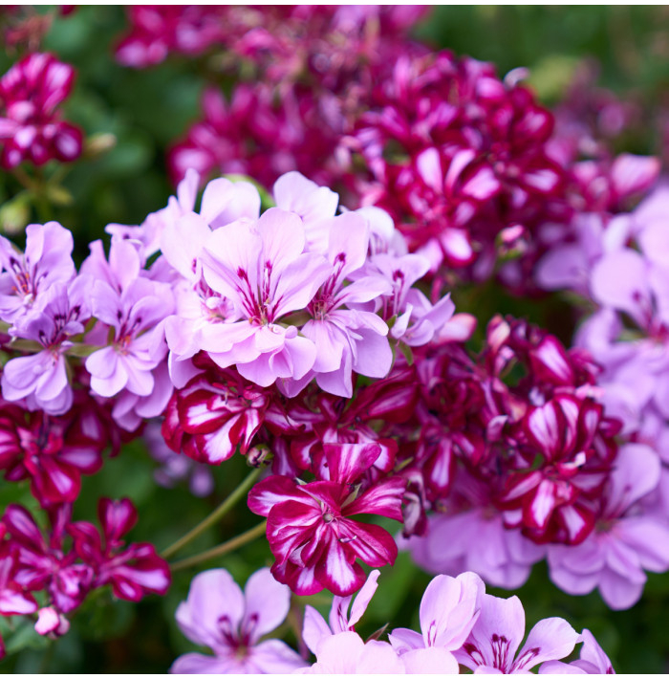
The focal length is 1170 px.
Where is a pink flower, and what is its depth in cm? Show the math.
Location: (264, 295)
Edges: (264, 214), (264, 384)
Span in pixels = 384 - 214 = 170 px
Actual span ≈ 4.3 cm
Distance = focal length × actual span / span in pixels = 1170 × 4.3 / 170 = 29.6 cm
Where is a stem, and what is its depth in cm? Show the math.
Location: (213, 514)
Edges: (164, 557), (261, 470)
Span in pixels = √((261 - 164)² + (557 - 470)²) = 130 px
Actual span ≈ 3.8 cm
Distance = focal length × actual span / span in pixels = 1170 × 3.8 / 130 = 34.2 cm
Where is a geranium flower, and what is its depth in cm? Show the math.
Location: (329, 522)
Edges: (277, 578), (380, 448)
Span in pixels = √((380 - 277)² + (578 - 448)²) = 166 px
Actual span ≈ 4.2 cm
Distance = focal length × actual span / span in pixels = 1170 × 4.2 / 166 = 29.6 cm
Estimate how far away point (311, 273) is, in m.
0.296
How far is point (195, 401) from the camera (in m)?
0.310
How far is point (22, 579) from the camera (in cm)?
32.3
